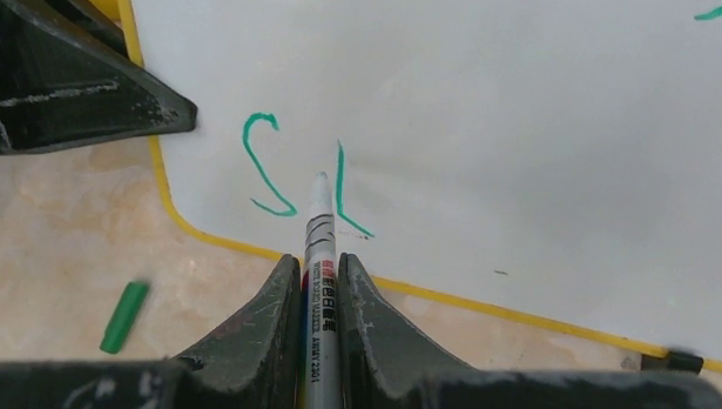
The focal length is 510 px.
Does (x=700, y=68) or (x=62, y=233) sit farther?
(x=62, y=233)

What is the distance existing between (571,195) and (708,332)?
0.302ft

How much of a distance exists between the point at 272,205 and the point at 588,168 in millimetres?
142

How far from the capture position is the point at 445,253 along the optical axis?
239 millimetres

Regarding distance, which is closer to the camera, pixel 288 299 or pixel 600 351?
pixel 288 299

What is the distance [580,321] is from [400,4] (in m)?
0.17

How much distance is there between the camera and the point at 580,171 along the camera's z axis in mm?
195

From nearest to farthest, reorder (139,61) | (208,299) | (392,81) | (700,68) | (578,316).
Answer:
(700,68) → (392,81) → (139,61) → (578,316) → (208,299)

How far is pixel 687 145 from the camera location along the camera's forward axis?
0.18 metres

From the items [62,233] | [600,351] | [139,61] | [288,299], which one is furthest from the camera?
[62,233]

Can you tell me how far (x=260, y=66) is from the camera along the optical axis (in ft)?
0.67

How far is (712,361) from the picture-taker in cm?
23.6

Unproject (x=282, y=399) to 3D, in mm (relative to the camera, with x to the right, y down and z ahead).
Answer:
(-12, 30, 78)

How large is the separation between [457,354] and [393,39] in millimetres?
170

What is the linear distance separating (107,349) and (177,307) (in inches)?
1.77

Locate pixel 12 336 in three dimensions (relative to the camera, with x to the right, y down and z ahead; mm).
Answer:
(-212, 80, 297)

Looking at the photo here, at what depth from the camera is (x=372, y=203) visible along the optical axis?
0.23 meters

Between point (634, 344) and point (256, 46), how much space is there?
0.22 m

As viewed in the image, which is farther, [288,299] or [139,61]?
[139,61]

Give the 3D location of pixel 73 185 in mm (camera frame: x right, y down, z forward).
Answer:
(-188, -13, 321)

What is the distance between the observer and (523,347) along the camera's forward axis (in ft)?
0.89

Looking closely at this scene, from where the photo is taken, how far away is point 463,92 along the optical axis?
7.39 inches

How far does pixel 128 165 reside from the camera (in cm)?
32.0
